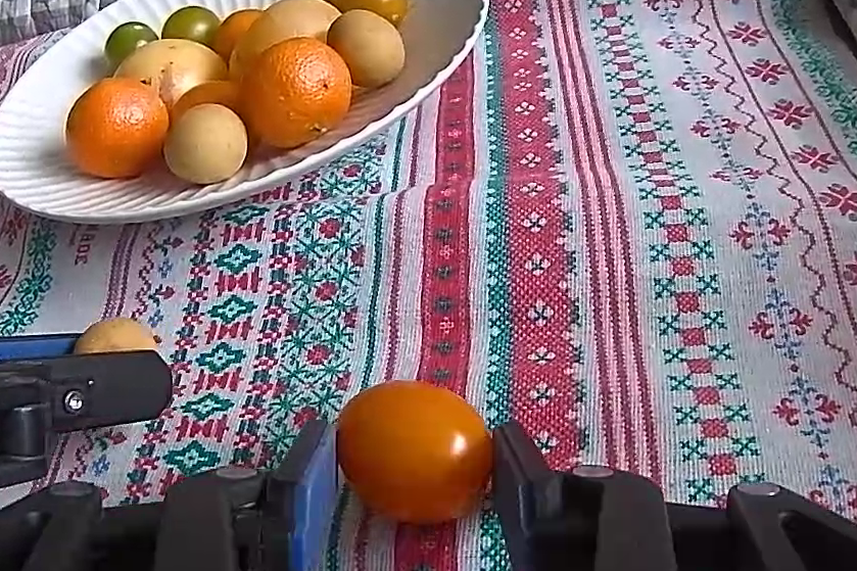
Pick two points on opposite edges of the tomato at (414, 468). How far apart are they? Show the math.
True span ≈ 2.8 cm
Opposite edges: (414, 381), (414, 525)
Span in the image = 525 - 381 = 144 px
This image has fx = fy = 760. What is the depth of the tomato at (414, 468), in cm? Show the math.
Depth = focal length · true span / span in the image = 760 · 2.8 / 144 = 14.8 cm
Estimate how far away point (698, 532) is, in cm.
8.9
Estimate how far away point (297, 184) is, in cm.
25.9
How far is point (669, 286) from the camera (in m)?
0.203
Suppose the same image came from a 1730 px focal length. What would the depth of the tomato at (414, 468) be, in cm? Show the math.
Depth = focal length · true span / span in the image = 1730 · 2.8 / 144 = 33.6 cm
